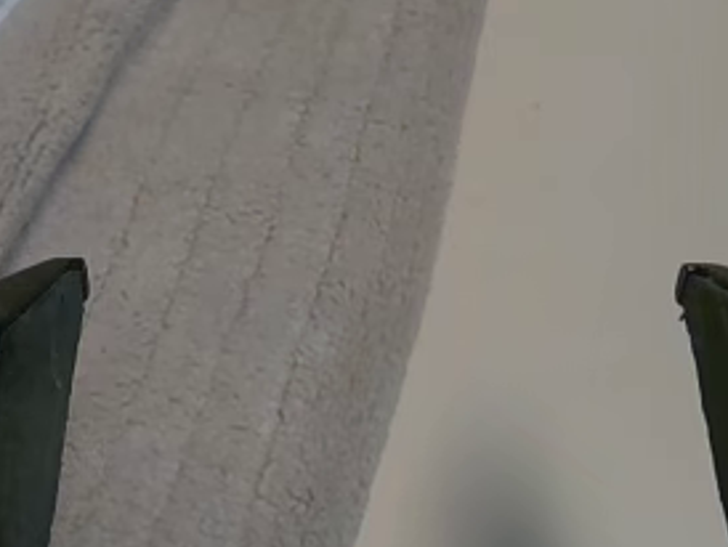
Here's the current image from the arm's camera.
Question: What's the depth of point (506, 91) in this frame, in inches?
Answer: 8.5 inches

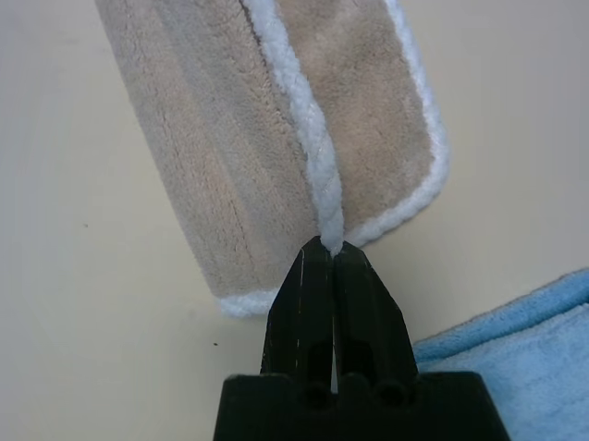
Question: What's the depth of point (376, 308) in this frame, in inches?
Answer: 3.5 inches

